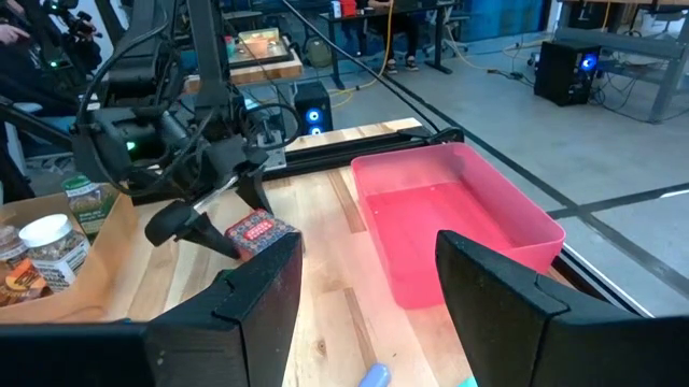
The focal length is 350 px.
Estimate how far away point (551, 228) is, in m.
0.394
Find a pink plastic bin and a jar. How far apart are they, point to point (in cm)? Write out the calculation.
Pink plastic bin: at (432, 188), depth ~ 60.3 cm
Jar: at (58, 245), depth ~ 38.6 cm
Offset across the image ~ 47.4 cm
Depth offset = 60.3 - 38.6 = 21.7 cm
Distance = sqrt(offset across the image**2 + depth offset**2) = sqrt(47.4**2 + 21.7**2) = 52.1 cm
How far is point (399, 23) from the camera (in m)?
3.989
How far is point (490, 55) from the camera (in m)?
4.258
